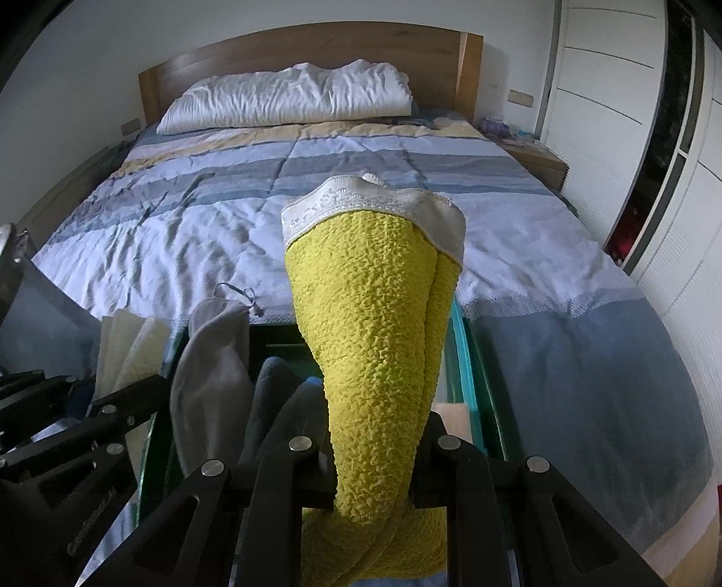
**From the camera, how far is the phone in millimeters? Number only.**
no phone in this image

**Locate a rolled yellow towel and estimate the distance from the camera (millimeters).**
(373, 321), 89 millimeters

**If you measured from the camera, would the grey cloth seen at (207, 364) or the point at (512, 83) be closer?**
grey cloth seen at (207, 364)

